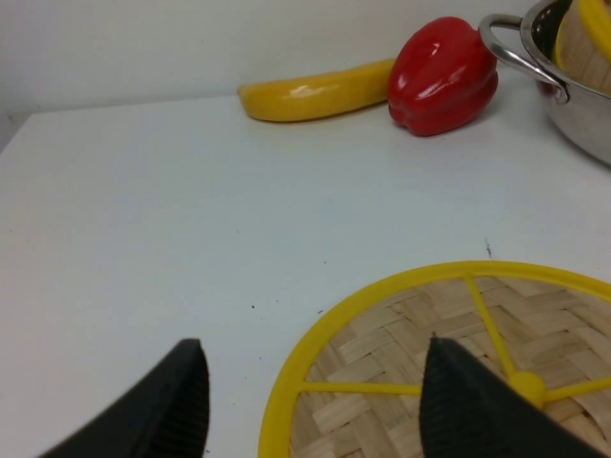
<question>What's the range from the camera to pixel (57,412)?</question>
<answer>27.7 cm</answer>
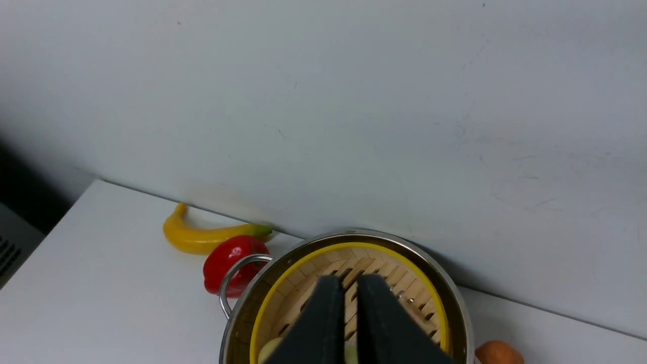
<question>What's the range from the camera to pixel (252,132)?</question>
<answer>48.9 cm</answer>
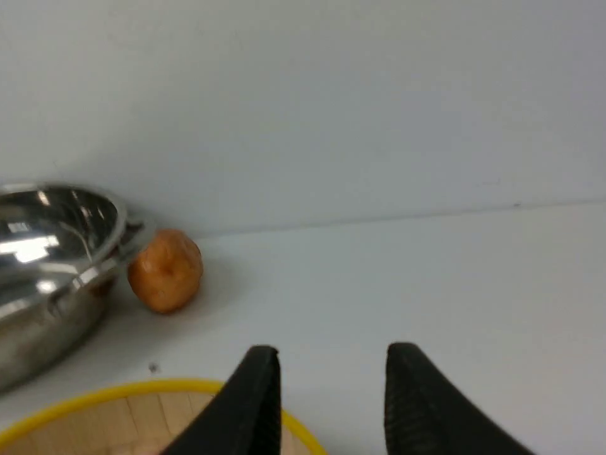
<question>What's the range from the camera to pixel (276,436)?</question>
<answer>10.6 cm</answer>
